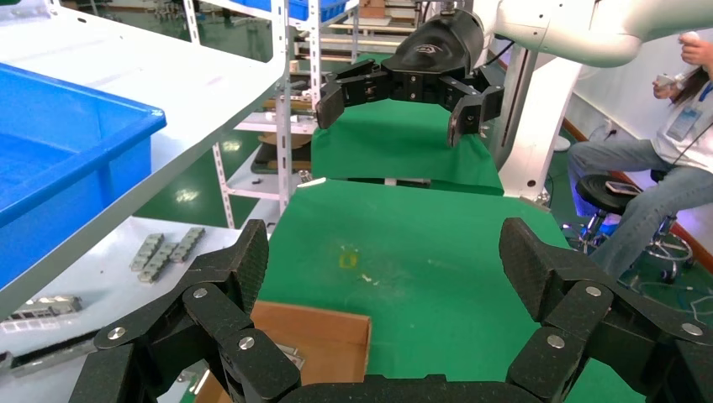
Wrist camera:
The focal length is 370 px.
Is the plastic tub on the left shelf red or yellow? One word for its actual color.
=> Blue
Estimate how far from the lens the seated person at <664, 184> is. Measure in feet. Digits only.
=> 5.1
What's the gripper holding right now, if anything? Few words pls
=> Nothing, the jaws are open
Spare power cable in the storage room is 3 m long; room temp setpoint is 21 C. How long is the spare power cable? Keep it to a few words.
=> 3 m
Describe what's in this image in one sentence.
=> A wrist-camera view of a workshop with a green work surface, a cardboard box, white shelving with a blue container, a second robot arm and a person sitting off to the right.
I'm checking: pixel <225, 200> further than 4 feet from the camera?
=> Yes
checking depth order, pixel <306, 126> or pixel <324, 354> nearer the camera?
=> pixel <324, 354>
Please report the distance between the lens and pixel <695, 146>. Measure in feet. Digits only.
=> 5.1
